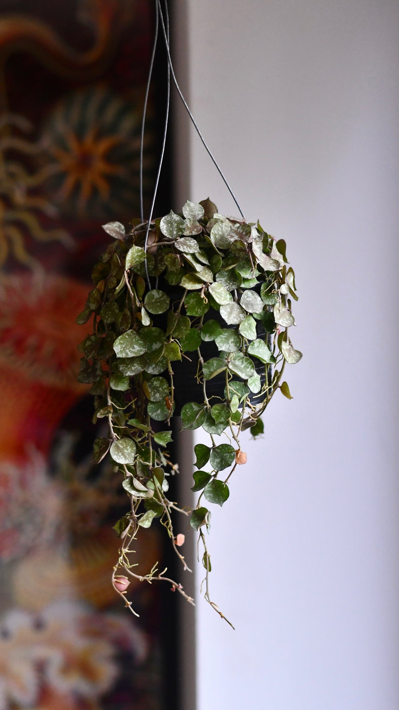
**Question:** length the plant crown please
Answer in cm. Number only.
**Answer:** 35.0

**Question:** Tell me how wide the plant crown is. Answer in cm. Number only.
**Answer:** 18.1

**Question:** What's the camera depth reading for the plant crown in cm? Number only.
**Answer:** 55.6

